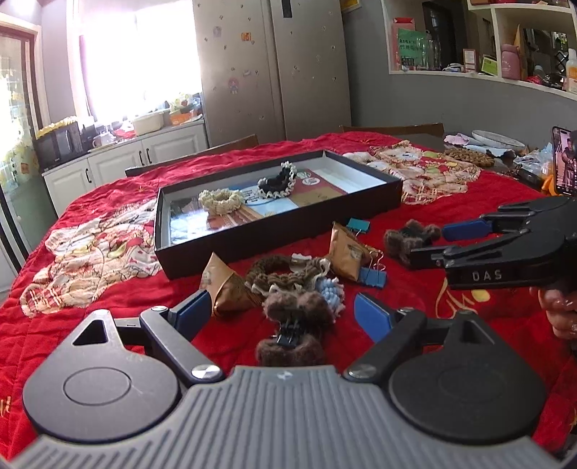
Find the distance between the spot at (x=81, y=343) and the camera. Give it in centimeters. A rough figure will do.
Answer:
7 centimeters
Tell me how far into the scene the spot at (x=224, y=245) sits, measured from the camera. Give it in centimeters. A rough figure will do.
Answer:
27 centimeters
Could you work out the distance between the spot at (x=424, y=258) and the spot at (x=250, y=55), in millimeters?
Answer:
1496 millimeters
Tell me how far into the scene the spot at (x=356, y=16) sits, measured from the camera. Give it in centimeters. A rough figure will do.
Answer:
127 centimeters
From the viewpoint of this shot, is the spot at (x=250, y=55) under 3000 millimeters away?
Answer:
yep
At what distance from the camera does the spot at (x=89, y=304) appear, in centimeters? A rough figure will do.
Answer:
24 centimeters
